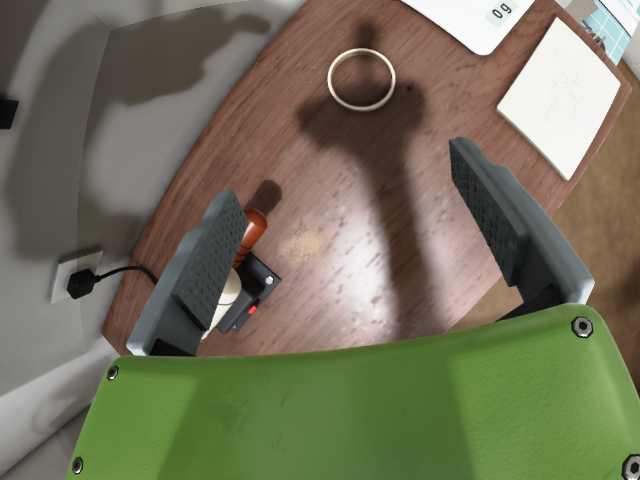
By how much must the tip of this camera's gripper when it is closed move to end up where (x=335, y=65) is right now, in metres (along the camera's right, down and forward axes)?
(0.010, -0.192, 0.204)

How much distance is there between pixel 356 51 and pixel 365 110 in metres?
0.080

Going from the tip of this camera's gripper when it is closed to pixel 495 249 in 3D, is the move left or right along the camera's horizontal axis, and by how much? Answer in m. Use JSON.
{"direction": "right", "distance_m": 0.049}

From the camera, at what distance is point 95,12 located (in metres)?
0.144

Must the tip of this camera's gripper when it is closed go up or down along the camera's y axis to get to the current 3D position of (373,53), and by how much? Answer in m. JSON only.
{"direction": "up", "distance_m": 0.204}

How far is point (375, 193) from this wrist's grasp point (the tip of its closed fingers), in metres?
0.243

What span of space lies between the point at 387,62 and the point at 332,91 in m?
0.079

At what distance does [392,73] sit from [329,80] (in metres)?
0.078

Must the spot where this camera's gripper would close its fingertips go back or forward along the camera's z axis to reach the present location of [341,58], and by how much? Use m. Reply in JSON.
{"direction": "forward", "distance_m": 0.199}

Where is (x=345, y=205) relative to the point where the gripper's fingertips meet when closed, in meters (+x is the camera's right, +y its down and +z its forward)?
(0.022, -0.016, 0.243)

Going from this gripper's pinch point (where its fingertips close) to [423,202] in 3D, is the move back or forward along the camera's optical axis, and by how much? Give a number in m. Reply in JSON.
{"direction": "forward", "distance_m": 0.224}

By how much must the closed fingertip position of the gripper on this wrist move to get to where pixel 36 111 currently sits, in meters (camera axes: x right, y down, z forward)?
(-0.238, -0.076, 0.016)

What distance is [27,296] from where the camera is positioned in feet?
0.881

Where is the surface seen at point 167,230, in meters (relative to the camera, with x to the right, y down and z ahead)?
(-0.239, -0.015, 0.445)

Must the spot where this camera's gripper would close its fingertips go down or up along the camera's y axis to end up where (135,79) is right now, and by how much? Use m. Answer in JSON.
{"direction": "up", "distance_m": 0.129}

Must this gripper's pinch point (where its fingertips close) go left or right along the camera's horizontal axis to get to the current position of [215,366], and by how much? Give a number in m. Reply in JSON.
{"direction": "left", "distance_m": 0.030}

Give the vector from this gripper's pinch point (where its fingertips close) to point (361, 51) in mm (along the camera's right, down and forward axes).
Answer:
(42, -209, 192)

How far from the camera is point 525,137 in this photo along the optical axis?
1.051ft

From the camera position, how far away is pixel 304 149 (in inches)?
15.08

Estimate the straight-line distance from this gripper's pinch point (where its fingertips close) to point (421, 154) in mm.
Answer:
254
